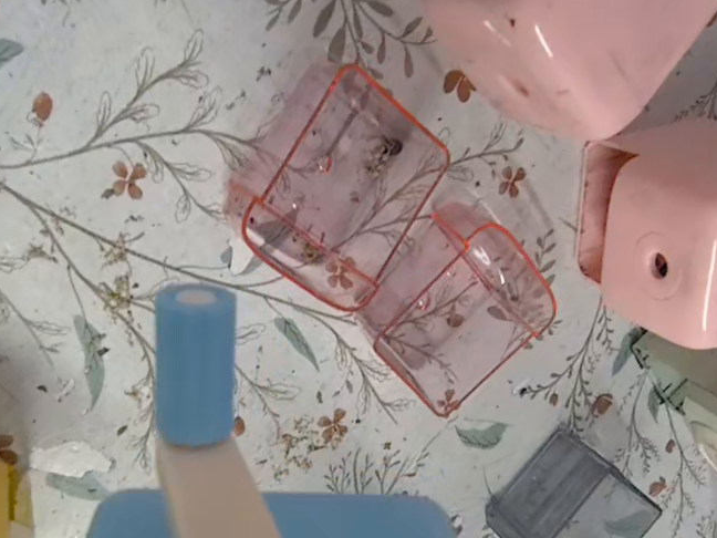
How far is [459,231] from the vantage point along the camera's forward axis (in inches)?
11.81

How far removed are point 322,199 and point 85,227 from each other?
0.082m

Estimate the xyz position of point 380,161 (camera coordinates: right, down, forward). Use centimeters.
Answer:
(0.6, -3.5, 27.5)

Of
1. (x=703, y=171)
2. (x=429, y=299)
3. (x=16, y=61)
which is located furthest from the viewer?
(x=429, y=299)

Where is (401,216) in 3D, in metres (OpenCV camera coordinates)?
(0.014, -0.017, 0.287)

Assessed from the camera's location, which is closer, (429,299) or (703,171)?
(703,171)

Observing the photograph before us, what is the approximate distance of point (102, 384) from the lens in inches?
10.22

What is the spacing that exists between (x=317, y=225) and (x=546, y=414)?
155 millimetres

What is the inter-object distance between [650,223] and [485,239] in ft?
0.207

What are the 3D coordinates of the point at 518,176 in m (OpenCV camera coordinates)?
(0.060, -0.032, 0.304)

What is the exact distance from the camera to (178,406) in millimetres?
99

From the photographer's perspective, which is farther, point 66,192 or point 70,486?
point 70,486

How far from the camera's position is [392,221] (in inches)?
11.26

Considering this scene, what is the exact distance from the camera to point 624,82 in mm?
208

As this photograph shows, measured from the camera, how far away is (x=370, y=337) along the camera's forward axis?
0.299 m

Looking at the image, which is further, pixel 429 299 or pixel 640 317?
pixel 429 299

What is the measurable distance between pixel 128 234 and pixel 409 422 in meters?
0.146

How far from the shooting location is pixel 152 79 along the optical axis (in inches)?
9.25

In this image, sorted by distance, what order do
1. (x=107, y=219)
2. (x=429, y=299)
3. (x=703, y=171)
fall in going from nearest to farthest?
(x=107, y=219), (x=703, y=171), (x=429, y=299)

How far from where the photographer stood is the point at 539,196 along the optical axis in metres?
0.312

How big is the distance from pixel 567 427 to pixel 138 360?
21.1cm

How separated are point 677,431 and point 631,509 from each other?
0.150 feet

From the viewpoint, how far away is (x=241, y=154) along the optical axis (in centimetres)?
25.4
